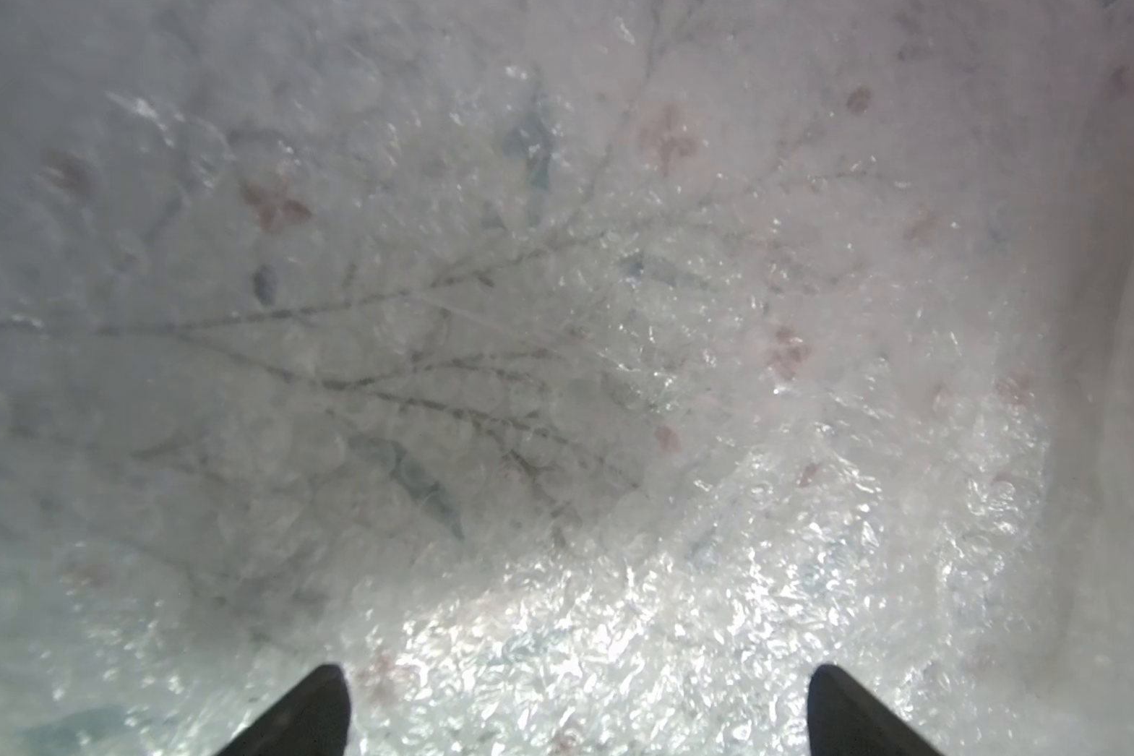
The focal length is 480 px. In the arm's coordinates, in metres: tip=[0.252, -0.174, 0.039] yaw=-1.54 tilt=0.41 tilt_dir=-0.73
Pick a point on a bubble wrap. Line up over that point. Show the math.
Bubble wrap: at (577, 357)
Going straight down, the gripper lands at: (556, 601)
Error right in the image ≈ 0.006 m
Error up in the image ≈ 0.059 m
Image right, in the arm's axes = (cos(yaw), sin(yaw)) = (cos(-1.54), sin(-1.54)) = (0.031, -1.000)
Image up, in the arm's axes = (-sin(yaw), cos(yaw)) = (1.000, 0.031)
Move = error right × image right + error up × image up = 0.006 × (0.031, -1.000) + 0.059 × (1.000, 0.031) = (0.059, -0.004) m
Target = tip + move = (0.252, -0.174) + (0.059, -0.004) = (0.311, -0.178) m
Length of the move = √(0.059² + (-0.004)²) = 0.059 m
Lined up before moving (within 0.02 m)? 0.059 ≥ 0.02, so no
